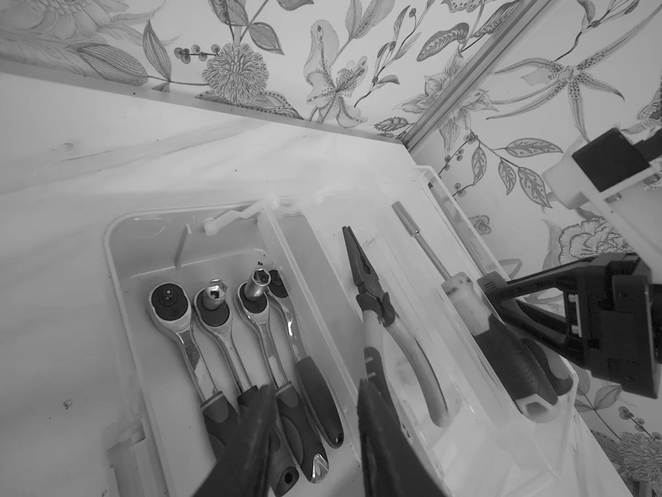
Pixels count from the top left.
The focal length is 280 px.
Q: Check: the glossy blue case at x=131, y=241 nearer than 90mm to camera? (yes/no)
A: no
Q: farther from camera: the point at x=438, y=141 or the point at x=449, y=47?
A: the point at x=438, y=141
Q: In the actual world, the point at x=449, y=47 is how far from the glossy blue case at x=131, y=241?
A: 609mm
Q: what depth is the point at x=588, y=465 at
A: 432mm
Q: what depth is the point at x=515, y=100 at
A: 564mm
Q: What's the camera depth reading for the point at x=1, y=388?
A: 153mm
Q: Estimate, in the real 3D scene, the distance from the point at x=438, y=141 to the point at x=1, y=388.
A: 763mm
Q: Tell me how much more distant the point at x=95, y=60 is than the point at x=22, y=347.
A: 130mm
